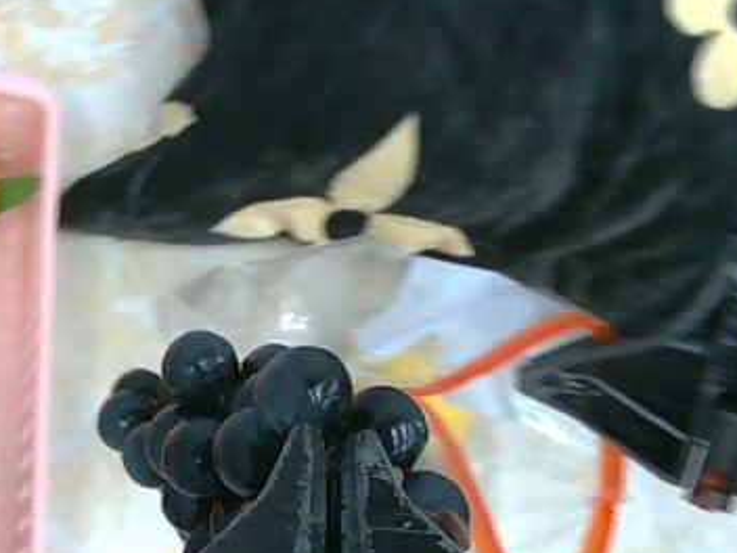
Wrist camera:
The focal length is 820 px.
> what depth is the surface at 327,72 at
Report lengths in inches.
17.2
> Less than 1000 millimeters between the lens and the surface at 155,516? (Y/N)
Y
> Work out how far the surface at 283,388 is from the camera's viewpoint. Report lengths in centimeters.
14.5
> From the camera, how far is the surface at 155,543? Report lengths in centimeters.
44.4
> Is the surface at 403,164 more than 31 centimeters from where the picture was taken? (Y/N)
Y
